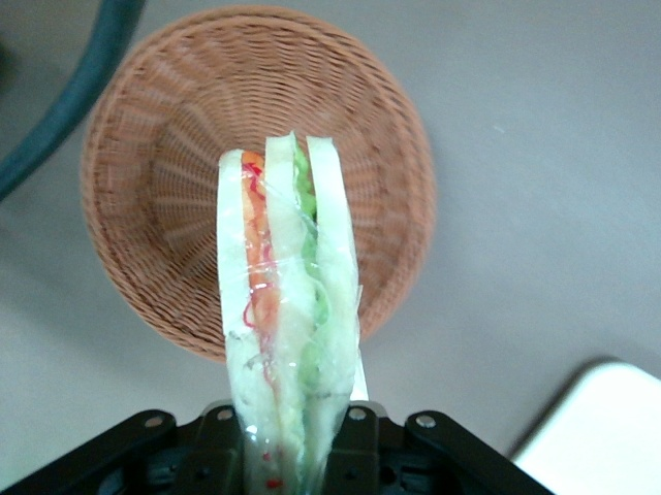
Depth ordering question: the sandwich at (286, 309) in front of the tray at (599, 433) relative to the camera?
yes

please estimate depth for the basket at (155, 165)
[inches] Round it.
approximately 14 in

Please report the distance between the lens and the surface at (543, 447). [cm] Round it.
approximately 40 cm

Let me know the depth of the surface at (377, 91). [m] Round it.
approximately 0.29 m

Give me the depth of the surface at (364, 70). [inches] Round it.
approximately 11 in

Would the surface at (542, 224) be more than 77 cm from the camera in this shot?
no

